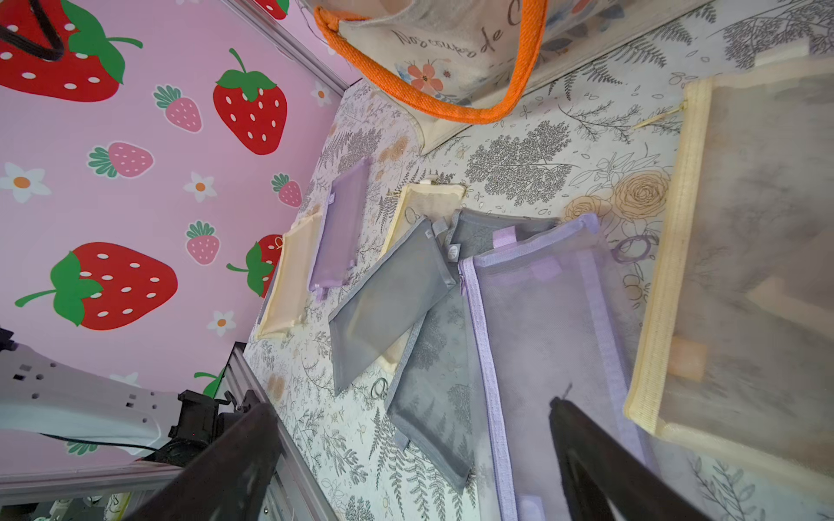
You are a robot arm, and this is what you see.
**Question:** How far the fingers are from the grey pouch at (409, 279)? A rough figure will do.
**Answer:** about 28 cm

**Question:** How far to go forward till I'm level with the canvas bag at (458, 57)? A rough figure will do.
**Answer:** about 24 cm

**Question:** Relative to the hand, does the canvas bag at (458, 57) fall on the left or right?
**Answer:** right

